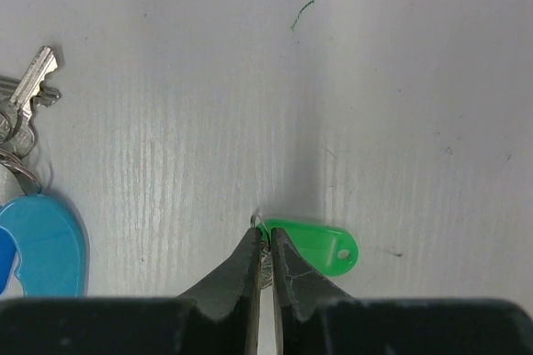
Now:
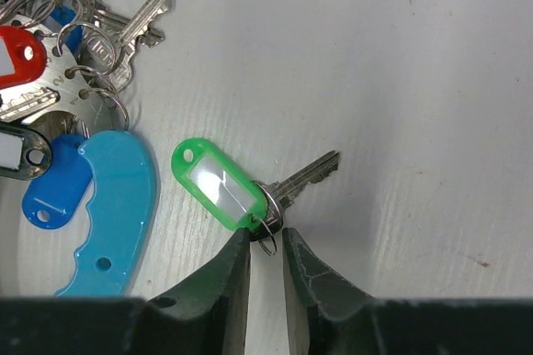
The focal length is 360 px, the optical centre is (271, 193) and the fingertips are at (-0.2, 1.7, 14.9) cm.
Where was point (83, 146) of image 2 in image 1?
out of view
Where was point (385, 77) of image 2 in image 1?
[283, 104]
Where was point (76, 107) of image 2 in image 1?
out of view
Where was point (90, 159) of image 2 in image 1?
[7, 227]
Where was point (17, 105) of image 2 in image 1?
out of view
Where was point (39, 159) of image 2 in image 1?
out of view
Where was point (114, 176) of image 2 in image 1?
[37, 240]
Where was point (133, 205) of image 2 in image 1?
[64, 264]
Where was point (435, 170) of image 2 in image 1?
[343, 181]
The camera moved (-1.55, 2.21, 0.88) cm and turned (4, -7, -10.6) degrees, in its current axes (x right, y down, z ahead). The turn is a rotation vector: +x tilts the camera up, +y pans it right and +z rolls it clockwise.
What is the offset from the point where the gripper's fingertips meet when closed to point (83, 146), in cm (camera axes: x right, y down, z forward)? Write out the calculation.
Same point in image 1: out of view, so can't triangulate
Depth by eye ~ 15.2 cm
Right of the camera = (x - centre x) * depth / focal length = (83 - 271) * 15.2 / 360 = -7.9 cm
Down from the camera = (y - centre y) * depth / focal length = (146 - 193) * 15.2 / 360 = -2.0 cm
From the fingertips = (right, down, depth) - fingertips = (-7.9, -2.0, 15.2) - (-0.2, 1.7, 14.9) = (-7.7, -3.7, 0.3) cm
Between the fingers? no
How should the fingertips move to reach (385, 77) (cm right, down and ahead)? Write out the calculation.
Same point in image 1: (283, 104)
Lens distortion: small
Without the rotation = (283, 104) rotated by (-4, 7, 10.6) degrees = (341, 137)
Shift in y = 137 - 77 = 60 px
Pixels from centre = 137 - 193 = -56 px
Depth = (focal length * move down - pixels from centre * move ahead) / shift = (360 * 2.21 - (-56) * 0.88) / 60 = (795.6 - (-49.28)) / 60 = 844.88 / 60 = 14.1 cm
Right of the camera = (x - centre x) * depth / focal length = (385 - 271) * 14.1 / 360 = 4.5 cm
Down from the camera = (y - centre y) * depth / focal length = (77 - 193) * 14.1 / 360 = -4.5 cm
From the fingertips = (right, down, depth) - fingertips = (4.5, -4.5, 14.1) - (-0.2, 1.7, 14.9) = (4.7, -6.2, -0.8) cm
Between the fingers? no
